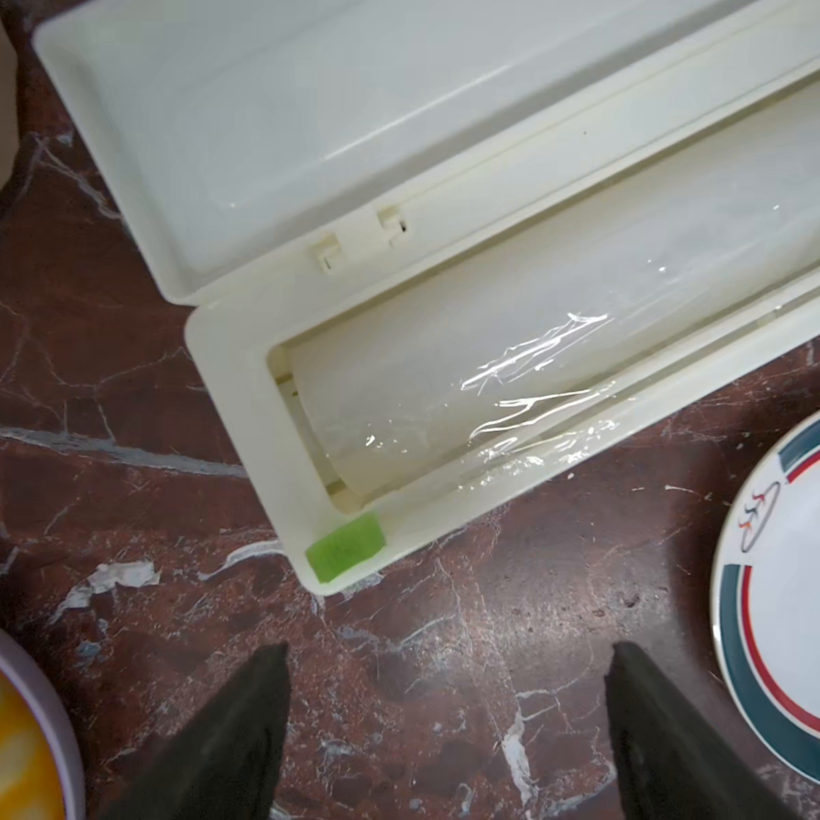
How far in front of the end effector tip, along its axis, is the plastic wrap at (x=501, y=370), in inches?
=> 2.8
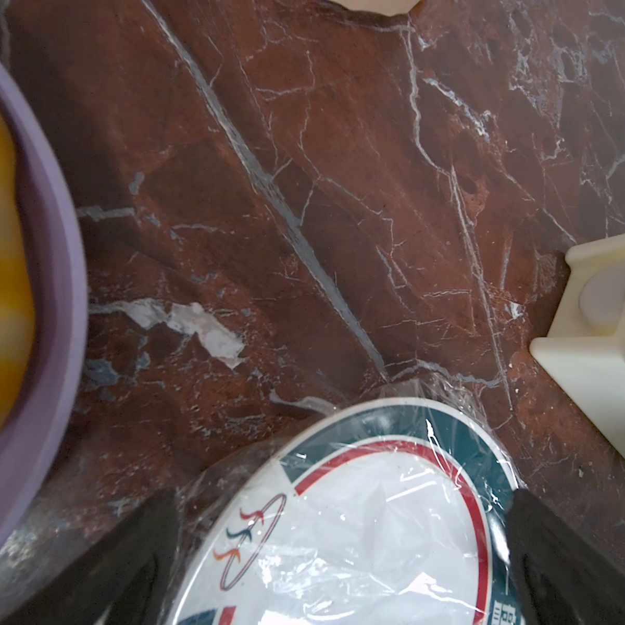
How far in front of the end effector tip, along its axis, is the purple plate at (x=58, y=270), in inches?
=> 1.1
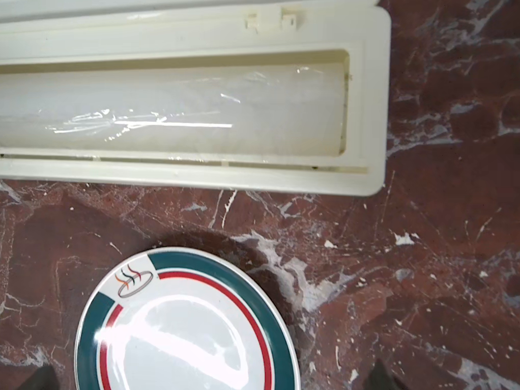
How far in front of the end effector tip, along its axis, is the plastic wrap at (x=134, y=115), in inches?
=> 5.8
